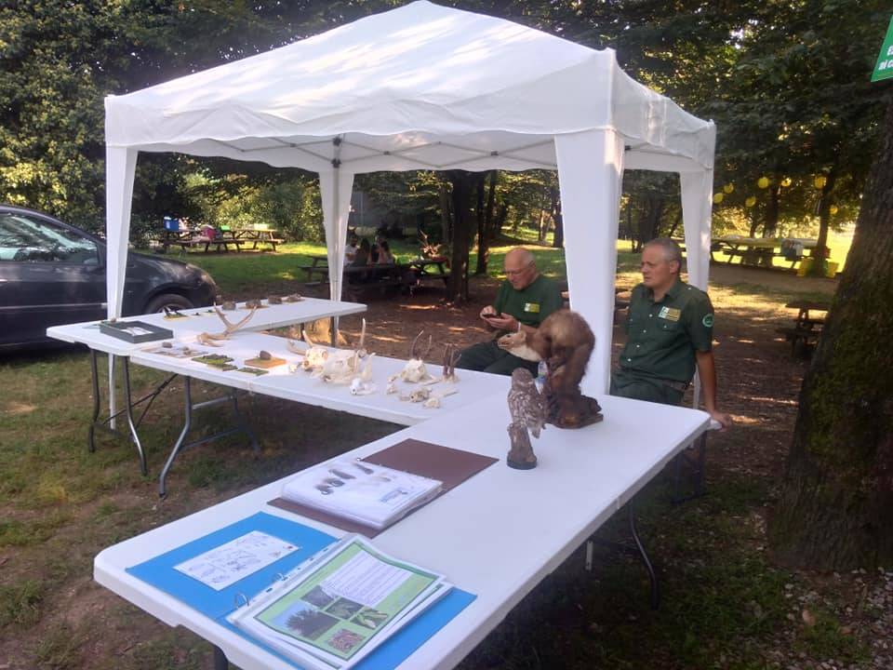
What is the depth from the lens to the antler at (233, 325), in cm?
415.2
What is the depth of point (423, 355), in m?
3.10
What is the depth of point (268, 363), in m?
3.36
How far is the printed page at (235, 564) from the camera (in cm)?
137.9
